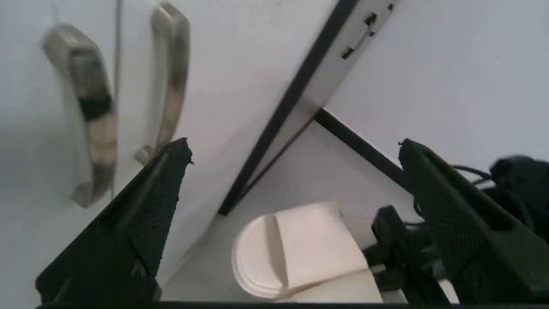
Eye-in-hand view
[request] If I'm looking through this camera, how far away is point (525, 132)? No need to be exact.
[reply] 1.06 metres.
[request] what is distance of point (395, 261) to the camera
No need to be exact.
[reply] 0.29 metres.
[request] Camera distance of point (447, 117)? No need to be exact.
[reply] 1.15 metres.
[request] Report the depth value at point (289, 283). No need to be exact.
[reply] 0.28 metres.
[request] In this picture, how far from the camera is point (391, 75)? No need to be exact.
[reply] 1.16 metres.
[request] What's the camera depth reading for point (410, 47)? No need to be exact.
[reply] 1.07 metres.
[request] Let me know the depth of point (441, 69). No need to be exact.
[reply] 1.07 metres.
